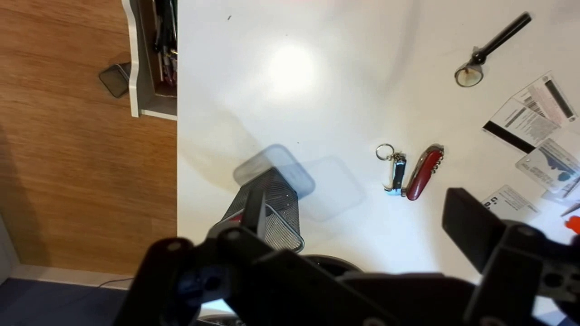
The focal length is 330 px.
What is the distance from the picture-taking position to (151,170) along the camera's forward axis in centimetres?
153.3

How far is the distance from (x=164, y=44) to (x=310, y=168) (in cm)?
50.2

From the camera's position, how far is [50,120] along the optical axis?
1435 millimetres

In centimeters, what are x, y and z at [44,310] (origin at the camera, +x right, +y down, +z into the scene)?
(-131.7, 77.4, 176.3)

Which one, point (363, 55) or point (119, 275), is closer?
point (363, 55)

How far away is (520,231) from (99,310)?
216.2 cm

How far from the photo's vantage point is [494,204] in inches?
20.18

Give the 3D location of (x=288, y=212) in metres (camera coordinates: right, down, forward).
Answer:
(-0.006, 0.066, 0.466)

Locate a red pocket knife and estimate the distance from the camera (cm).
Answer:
(425, 174), 47.4 cm

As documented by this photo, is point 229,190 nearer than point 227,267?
No

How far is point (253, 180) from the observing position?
20.11 inches

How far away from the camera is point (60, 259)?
6.337ft

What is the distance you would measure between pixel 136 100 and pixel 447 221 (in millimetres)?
781

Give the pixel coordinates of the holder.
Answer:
(286, 198)

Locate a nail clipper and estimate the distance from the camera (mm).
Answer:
(398, 172), 490 mm

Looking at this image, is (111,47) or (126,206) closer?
(111,47)

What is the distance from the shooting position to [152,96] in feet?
2.67

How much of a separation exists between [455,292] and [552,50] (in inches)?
17.26

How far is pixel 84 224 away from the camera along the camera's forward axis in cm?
176.1

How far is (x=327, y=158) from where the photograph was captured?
49.2cm
